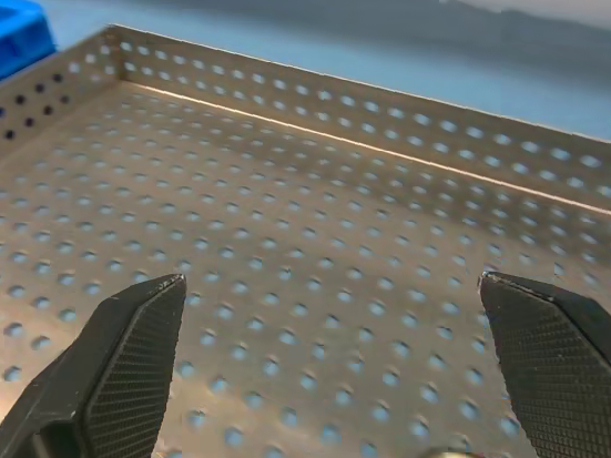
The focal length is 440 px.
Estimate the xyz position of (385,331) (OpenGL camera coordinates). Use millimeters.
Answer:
(38, -49, -209)

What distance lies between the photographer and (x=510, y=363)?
0.091 metres

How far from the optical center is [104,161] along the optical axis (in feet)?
0.947

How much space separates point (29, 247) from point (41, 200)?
4.0 cm

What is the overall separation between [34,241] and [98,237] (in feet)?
0.113

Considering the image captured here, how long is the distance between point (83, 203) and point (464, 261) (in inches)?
8.86

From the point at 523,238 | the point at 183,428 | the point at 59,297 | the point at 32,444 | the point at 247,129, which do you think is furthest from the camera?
the point at 247,129

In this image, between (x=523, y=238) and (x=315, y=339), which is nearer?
(x=315, y=339)

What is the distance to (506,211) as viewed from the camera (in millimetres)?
275

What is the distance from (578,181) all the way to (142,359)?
0.938 ft

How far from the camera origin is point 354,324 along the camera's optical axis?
21.1cm

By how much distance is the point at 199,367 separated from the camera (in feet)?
0.622

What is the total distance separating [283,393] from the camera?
0.184m

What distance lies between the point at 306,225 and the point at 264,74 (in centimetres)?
12.3

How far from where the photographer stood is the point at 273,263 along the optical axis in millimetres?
236

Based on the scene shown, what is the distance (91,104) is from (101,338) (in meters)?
0.318

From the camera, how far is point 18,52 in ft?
0.930

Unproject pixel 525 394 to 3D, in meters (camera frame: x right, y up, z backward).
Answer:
(0.042, -0.032, -0.085)

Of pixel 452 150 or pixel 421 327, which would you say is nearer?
pixel 421 327

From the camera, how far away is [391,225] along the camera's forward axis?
261 millimetres

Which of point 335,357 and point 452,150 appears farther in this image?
point 452,150

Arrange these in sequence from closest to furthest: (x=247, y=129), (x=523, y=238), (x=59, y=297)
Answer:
(x=59, y=297), (x=523, y=238), (x=247, y=129)

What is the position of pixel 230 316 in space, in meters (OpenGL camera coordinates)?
(-0.036, -0.043, -0.210)
